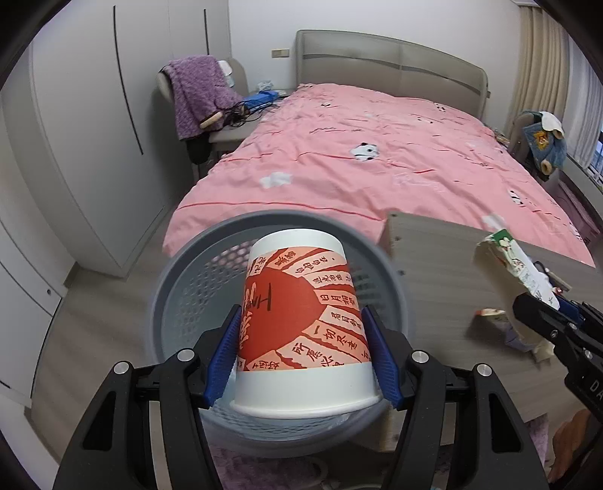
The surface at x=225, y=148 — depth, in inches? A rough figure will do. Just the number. 42
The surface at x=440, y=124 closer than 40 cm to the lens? no
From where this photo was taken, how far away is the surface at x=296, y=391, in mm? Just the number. 68
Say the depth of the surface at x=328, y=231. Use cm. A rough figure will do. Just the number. 27
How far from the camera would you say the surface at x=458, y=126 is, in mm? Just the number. 1111
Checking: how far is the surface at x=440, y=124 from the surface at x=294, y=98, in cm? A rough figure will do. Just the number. 94
